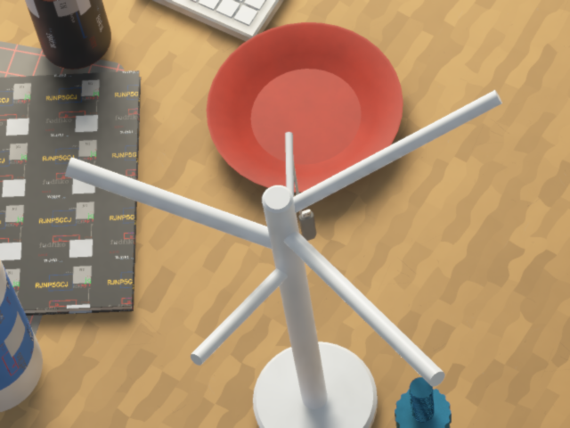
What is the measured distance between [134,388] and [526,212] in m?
0.37

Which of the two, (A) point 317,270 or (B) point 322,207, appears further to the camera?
(B) point 322,207

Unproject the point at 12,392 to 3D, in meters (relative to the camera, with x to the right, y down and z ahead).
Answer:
(-0.229, 0.150, 1.783)

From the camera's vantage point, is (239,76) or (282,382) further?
(239,76)

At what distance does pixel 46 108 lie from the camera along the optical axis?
1.93 meters

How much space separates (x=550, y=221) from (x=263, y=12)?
334 millimetres

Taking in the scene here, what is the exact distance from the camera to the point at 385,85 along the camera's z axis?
1902 millimetres

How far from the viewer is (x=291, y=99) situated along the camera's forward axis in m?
1.92

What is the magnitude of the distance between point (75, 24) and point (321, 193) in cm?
49.7

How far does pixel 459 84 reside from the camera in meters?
1.92

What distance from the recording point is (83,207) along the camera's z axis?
1.88 meters

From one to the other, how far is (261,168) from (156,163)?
0.10 metres

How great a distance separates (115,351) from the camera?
182.1 centimetres

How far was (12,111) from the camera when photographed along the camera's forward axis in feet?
6.33

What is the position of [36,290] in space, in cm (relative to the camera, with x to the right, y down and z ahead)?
(-21.6, 6.6, 184.2)

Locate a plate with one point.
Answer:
(304, 99)

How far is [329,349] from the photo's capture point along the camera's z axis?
1790mm
